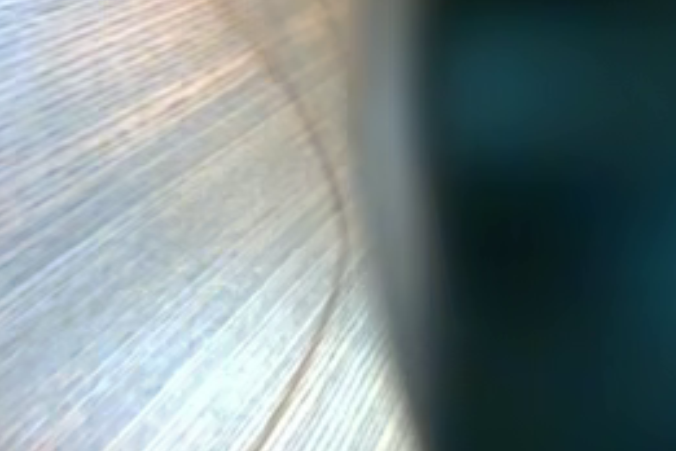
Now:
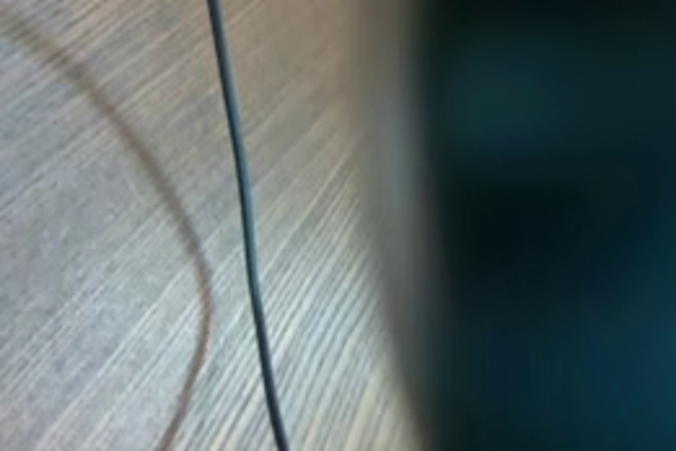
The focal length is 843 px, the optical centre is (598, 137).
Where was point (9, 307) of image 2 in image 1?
[182, 255]
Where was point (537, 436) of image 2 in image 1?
on the gripper
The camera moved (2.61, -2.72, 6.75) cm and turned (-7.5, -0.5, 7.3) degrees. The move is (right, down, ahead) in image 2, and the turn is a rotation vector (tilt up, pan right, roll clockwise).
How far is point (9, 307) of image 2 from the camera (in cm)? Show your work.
In image 1: (182, 255)
Lens distortion: too large to triangulate
Depth ≈ 23.8 cm
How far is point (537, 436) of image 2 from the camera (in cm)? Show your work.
In image 1: it moves with the camera, so can't triangulate
Depth ≈ 6.5 cm
